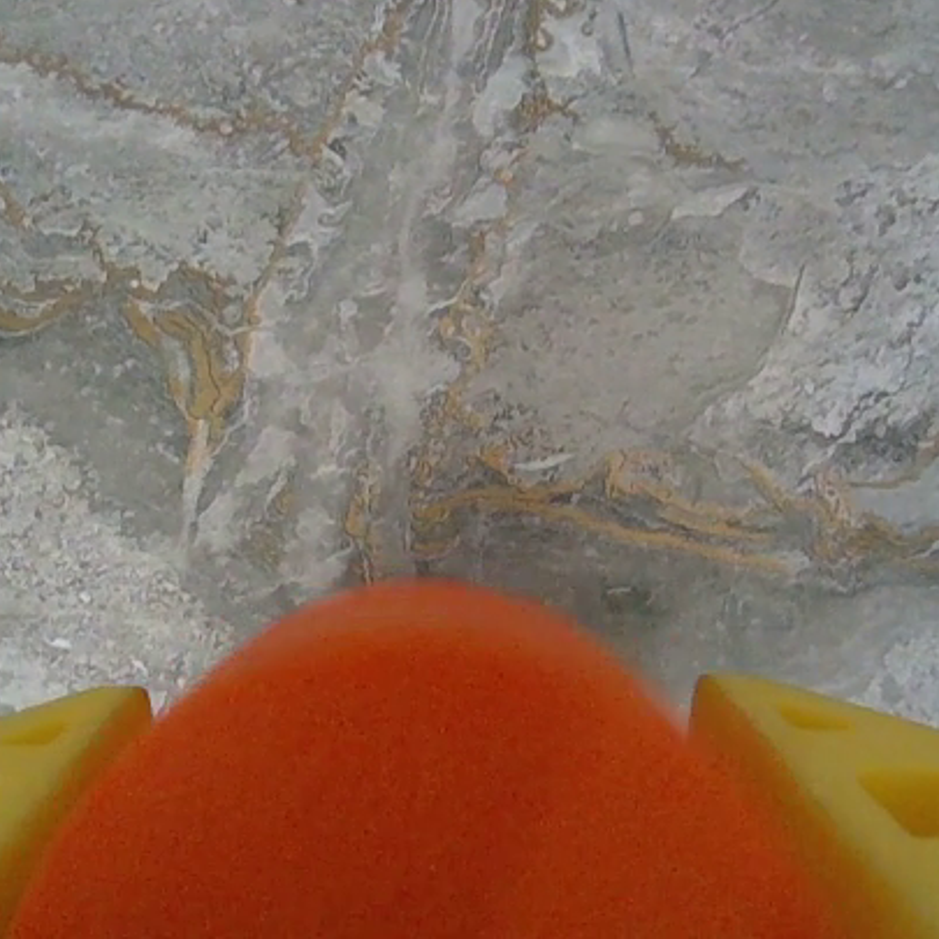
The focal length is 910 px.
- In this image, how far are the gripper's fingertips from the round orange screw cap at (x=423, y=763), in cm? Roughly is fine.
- About 2 centimetres from the round orange screw cap at (x=423, y=763).
